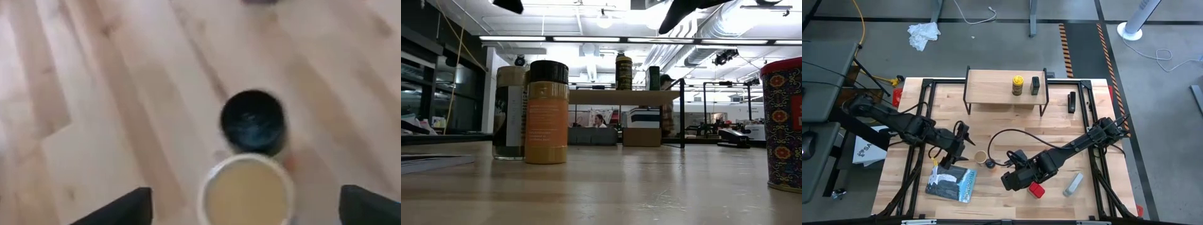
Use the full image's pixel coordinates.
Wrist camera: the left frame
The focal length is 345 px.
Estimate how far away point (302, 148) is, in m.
0.322
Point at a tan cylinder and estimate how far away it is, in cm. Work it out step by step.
Pixel: (245, 202)
Opposite edges: (205, 180), (290, 223)
Size in the image = √((290 - 205)² + (223 - 180)²) = 95 px
Actual size ≈ 5.7 cm
Depth = focal length × actual size / size in the image = 345 × 5.7 / 95 = 20.7 cm
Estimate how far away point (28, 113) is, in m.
0.431
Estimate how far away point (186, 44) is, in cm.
40.9
